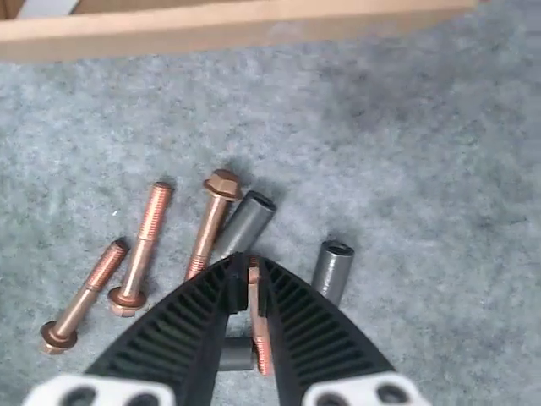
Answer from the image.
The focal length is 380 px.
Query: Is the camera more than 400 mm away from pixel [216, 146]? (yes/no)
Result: no
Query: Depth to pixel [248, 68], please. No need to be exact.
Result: 183 mm
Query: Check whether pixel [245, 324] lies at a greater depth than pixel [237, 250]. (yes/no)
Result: yes
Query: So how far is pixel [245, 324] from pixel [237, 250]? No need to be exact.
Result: 56 mm
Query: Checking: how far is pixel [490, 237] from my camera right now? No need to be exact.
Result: 205 mm
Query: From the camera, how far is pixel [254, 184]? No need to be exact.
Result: 199 mm
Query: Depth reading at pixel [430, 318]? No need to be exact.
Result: 221 mm
